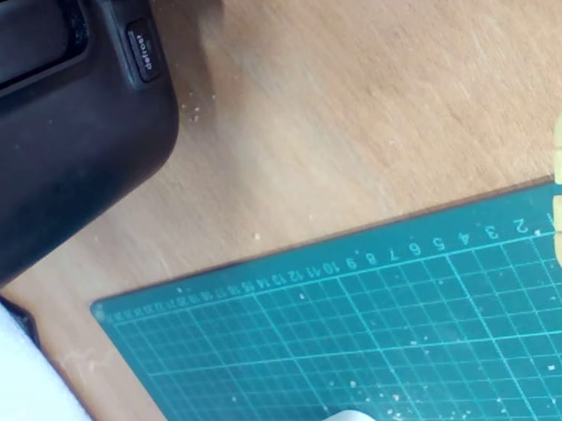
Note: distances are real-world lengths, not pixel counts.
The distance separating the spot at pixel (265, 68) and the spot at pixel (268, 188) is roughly 8.0 centimeters.
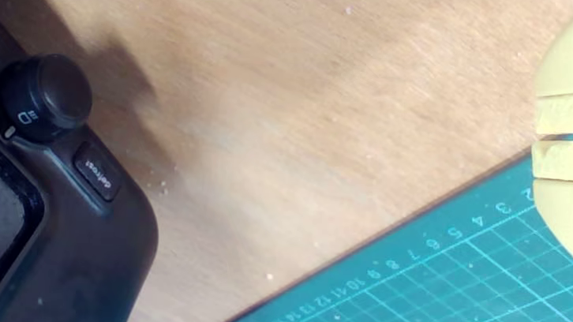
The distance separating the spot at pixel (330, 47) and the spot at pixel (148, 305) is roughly 26.8 centimeters.
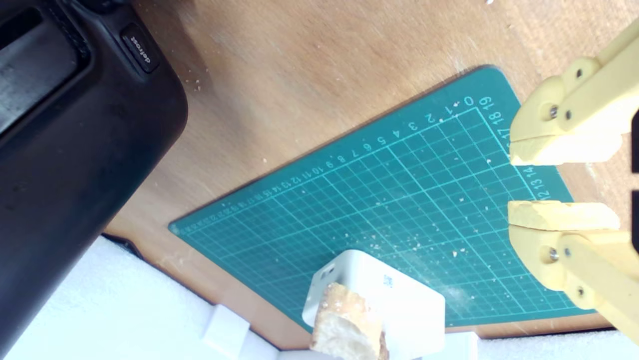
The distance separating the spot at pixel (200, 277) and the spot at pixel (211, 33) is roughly 44.0 centimeters.
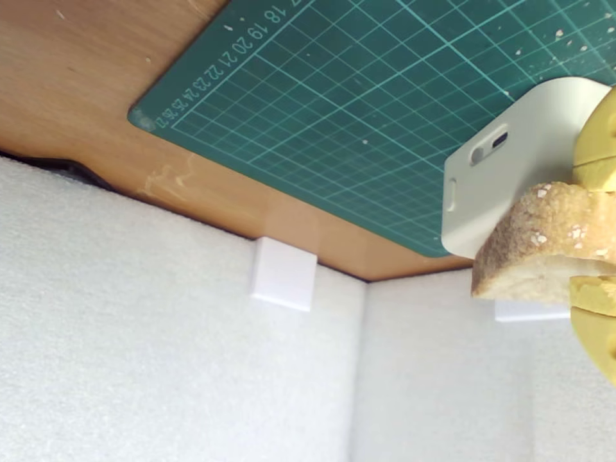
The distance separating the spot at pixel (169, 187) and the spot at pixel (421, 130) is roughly 24.1 centimeters.
